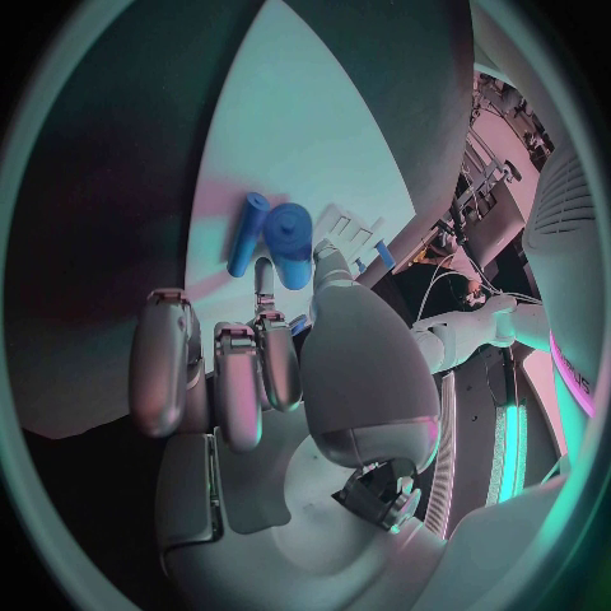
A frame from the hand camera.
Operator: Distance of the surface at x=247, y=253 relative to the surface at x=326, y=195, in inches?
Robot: 2.9
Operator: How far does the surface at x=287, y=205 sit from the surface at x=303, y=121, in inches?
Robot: 1.8
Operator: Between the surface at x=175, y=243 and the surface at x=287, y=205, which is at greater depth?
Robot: surface at x=287, y=205
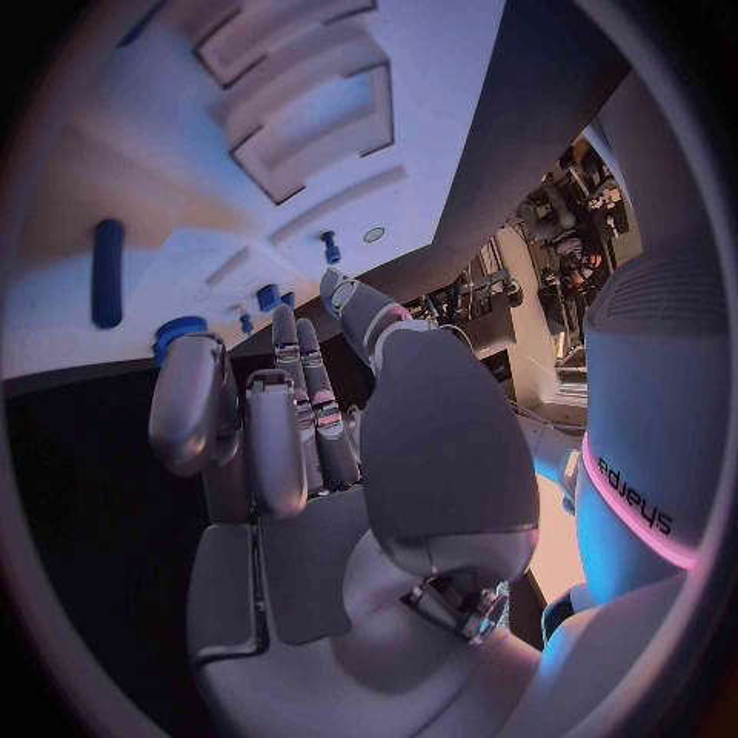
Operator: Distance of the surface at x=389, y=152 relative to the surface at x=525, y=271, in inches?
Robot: 132.8
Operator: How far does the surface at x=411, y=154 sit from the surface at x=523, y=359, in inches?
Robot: 132.1
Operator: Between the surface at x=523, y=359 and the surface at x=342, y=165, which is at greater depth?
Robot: surface at x=523, y=359
